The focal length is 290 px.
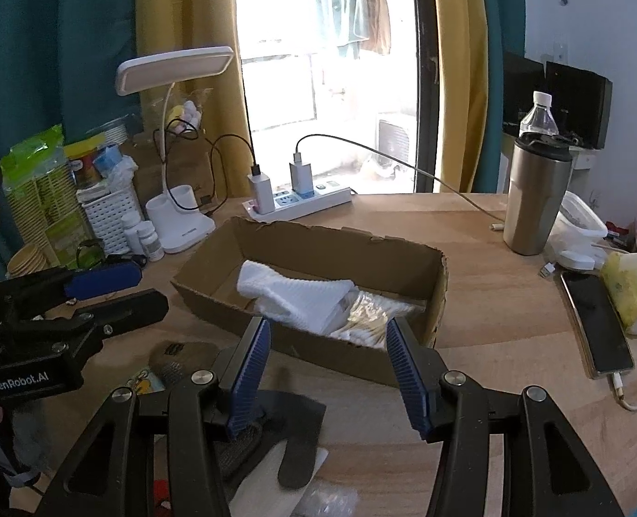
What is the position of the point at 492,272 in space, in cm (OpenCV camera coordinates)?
(22.6, 2.1, 32.2)

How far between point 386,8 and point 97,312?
70.09 inches

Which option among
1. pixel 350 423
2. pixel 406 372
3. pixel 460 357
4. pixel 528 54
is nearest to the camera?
pixel 406 372

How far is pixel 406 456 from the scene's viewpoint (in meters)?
0.175

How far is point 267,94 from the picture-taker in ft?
5.283

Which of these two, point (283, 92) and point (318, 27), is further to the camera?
point (283, 92)

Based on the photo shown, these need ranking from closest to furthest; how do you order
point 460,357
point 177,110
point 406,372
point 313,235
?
point 406,372
point 460,357
point 313,235
point 177,110

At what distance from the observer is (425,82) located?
0.992m

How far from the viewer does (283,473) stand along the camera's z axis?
0.151 metres

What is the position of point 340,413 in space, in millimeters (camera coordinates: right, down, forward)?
(17, 131, 214)

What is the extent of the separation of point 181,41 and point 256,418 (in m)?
0.700

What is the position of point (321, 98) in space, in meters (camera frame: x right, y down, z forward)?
(0.010, -0.993, 1.582)

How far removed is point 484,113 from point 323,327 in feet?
3.334

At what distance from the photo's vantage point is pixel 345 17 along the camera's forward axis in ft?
3.880

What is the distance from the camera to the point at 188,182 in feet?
1.629

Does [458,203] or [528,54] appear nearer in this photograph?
[458,203]

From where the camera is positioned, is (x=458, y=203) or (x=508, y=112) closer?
(x=458, y=203)

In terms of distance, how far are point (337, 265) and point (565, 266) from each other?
0.318 metres

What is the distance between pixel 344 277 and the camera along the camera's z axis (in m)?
0.331

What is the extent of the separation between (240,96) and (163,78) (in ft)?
1.013

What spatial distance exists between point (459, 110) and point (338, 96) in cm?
96.5

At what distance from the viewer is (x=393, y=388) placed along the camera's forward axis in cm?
22.7

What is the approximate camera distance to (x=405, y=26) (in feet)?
3.692
